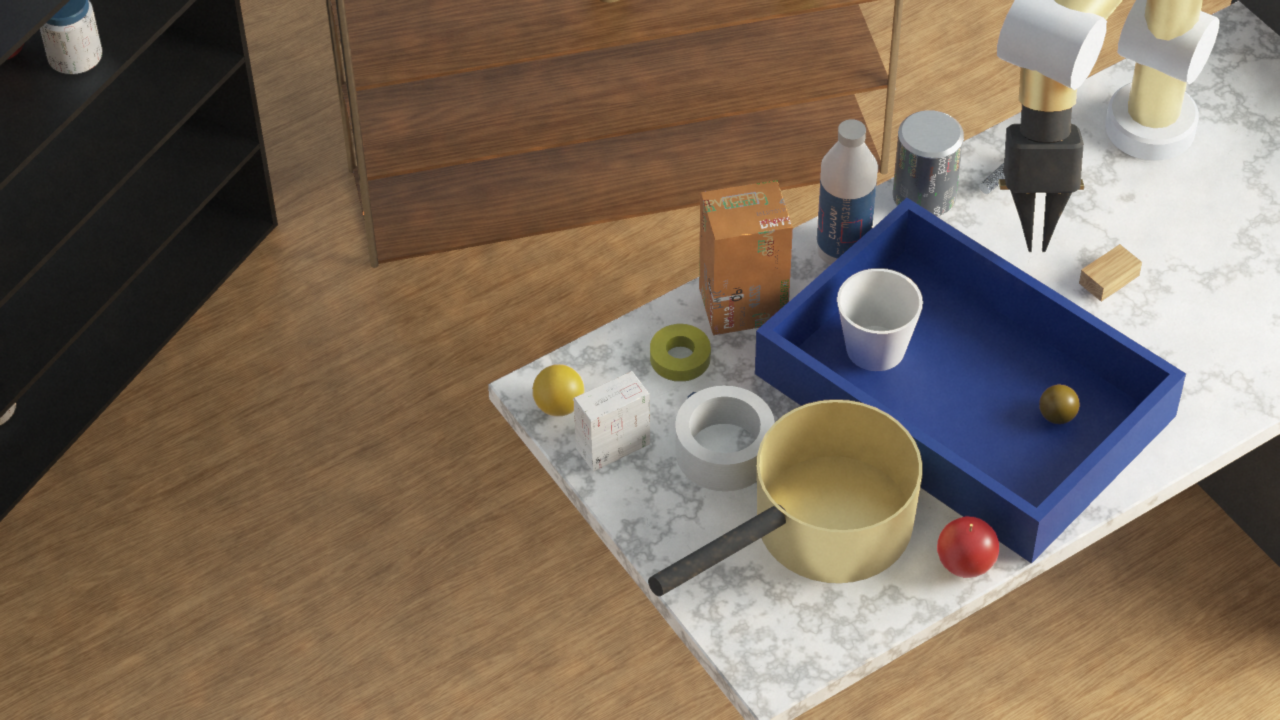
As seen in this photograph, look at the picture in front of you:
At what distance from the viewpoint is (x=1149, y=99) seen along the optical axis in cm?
312.9

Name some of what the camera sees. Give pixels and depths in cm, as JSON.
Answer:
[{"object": "box", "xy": [612, 421], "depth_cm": 285.2}]

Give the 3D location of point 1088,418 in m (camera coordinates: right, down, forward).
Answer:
(0.486, 0.063, 2.935)

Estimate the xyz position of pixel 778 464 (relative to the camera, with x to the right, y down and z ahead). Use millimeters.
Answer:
(147, 111, 2874)

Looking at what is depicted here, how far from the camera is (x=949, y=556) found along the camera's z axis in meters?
2.776

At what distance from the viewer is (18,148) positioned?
3.623 metres

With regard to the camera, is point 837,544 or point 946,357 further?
point 946,357

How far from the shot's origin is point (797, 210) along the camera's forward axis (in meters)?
4.302

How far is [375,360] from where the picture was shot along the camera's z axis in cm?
411.8

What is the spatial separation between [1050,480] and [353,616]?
1.287m

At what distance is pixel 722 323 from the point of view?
3.003 m

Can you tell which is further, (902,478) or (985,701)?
(985,701)

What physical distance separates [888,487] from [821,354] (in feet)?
0.636

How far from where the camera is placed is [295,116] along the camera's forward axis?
4443 millimetres

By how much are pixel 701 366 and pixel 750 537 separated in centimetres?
30.3

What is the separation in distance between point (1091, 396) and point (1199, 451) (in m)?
0.131

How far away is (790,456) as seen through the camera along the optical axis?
2.882 metres

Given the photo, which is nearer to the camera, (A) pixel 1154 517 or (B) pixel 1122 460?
(B) pixel 1122 460
